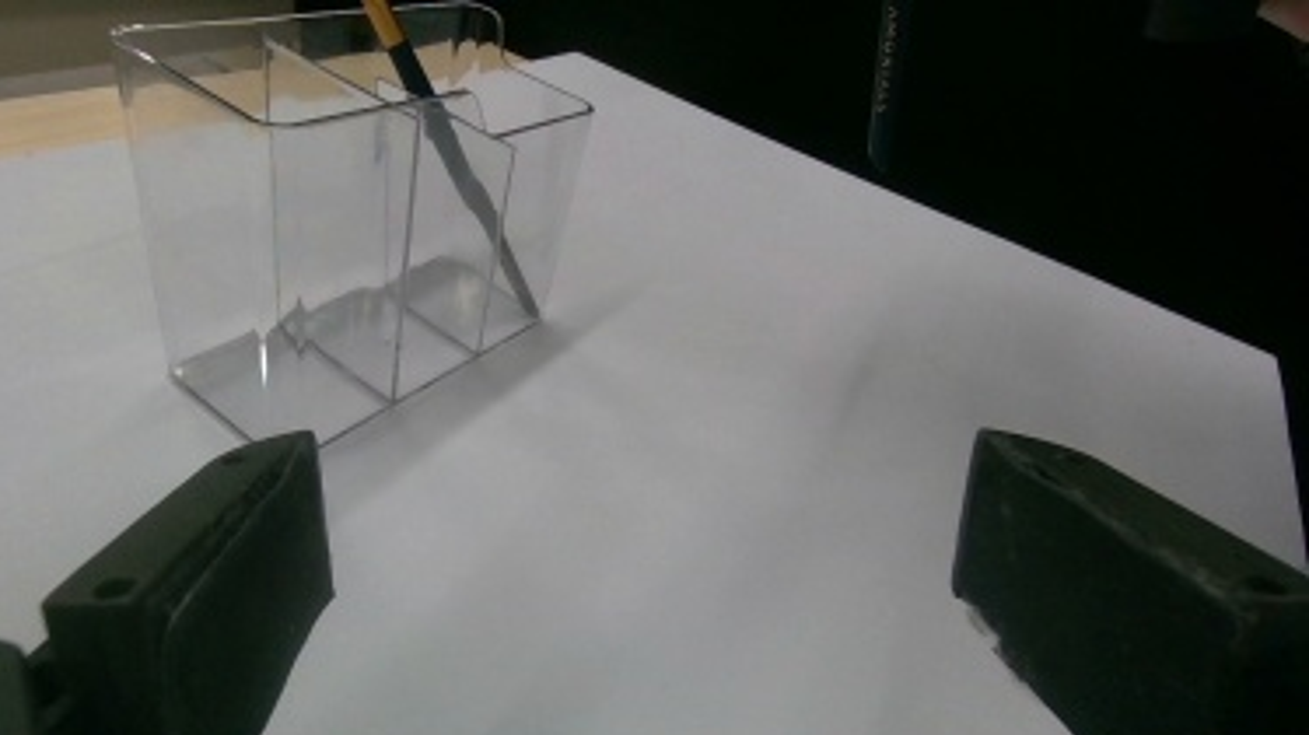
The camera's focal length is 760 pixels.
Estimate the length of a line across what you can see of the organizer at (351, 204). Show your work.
True size ~ 13.1 cm
Opposite edges: (146, 239), (568, 206)
Size in the image = sqrt((568 - 146)**2 + (239 - 206)**2) = 423 px
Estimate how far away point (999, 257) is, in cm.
45.6
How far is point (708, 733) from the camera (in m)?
0.185
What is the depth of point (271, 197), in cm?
16.4
